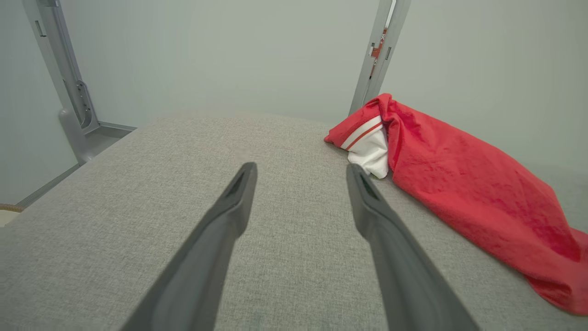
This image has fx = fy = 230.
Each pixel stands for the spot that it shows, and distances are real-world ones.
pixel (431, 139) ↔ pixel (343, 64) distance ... 0.470 meters.
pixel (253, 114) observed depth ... 0.446 meters.
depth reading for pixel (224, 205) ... 0.080 meters.
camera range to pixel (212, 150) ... 0.316 meters.
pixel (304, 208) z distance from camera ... 0.244 meters.
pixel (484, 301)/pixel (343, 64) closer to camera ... Pixel (484, 301).
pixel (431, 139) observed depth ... 0.285 meters.
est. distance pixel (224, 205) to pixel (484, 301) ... 0.245 meters.
